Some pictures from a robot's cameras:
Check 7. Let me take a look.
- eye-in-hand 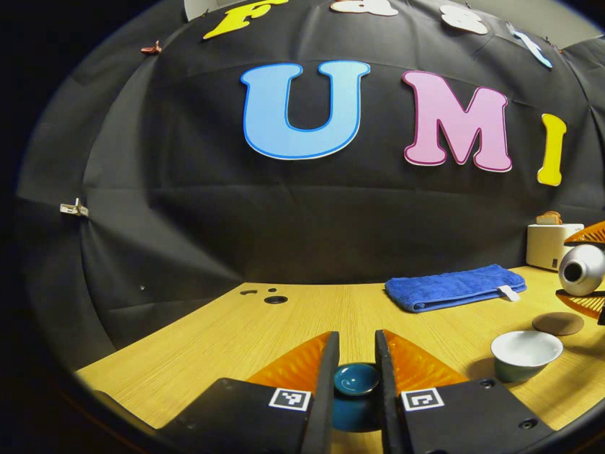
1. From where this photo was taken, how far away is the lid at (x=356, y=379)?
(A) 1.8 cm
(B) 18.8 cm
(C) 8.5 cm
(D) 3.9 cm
C
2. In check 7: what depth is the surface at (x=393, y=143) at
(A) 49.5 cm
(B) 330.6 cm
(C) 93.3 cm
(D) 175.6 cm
A
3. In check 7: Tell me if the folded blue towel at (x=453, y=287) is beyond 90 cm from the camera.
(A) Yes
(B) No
B
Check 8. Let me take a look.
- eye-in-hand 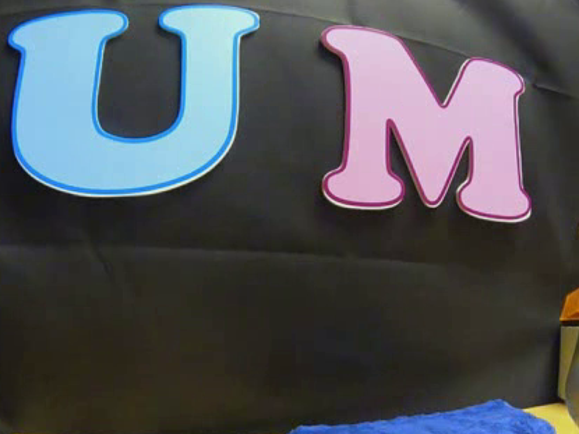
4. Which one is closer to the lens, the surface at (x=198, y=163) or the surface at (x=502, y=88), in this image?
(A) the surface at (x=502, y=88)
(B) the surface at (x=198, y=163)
B
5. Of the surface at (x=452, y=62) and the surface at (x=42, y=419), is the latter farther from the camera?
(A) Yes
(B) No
B
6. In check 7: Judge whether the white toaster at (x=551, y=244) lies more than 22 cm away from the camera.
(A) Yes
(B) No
A
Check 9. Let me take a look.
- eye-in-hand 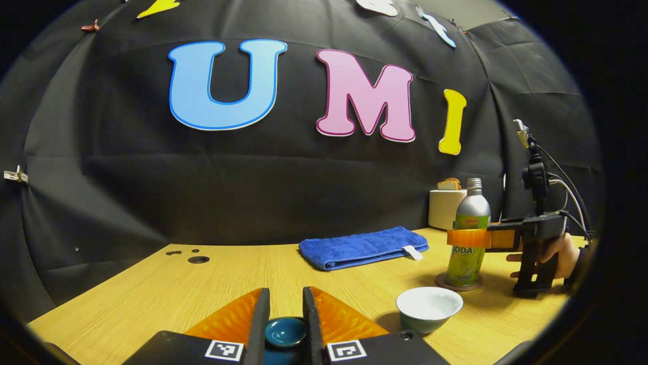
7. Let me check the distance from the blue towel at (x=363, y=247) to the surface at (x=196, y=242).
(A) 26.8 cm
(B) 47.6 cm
B
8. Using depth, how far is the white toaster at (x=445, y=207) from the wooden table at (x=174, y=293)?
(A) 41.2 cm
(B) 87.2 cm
B
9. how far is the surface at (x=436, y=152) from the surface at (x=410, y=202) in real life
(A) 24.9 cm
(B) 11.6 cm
A
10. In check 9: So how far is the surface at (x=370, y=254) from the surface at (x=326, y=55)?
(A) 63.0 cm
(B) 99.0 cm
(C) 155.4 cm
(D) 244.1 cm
A
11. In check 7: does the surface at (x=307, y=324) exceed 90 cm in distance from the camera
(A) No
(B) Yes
A
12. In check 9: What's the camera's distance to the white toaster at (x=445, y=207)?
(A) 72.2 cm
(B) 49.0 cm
A
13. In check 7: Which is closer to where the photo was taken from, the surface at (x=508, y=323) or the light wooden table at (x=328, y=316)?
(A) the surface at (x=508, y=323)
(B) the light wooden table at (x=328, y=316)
A
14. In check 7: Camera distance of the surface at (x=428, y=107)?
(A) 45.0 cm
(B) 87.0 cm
A
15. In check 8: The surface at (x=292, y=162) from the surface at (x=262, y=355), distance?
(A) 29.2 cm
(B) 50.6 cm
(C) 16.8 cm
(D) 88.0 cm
A
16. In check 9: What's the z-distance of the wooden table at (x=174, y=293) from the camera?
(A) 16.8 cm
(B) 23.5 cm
B
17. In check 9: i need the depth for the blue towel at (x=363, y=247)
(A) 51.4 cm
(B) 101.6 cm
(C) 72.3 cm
A
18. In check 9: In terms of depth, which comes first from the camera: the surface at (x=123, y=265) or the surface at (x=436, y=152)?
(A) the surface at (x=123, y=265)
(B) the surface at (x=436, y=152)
A
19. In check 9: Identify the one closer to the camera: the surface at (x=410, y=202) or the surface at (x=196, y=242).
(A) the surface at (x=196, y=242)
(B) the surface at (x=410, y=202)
A
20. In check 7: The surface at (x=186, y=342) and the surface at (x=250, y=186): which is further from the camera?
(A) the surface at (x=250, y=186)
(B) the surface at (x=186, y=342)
A
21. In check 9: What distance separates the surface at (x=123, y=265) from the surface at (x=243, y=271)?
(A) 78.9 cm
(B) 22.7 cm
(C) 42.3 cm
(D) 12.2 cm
C
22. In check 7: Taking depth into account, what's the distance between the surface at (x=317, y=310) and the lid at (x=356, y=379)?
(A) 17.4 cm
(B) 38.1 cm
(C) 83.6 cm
B
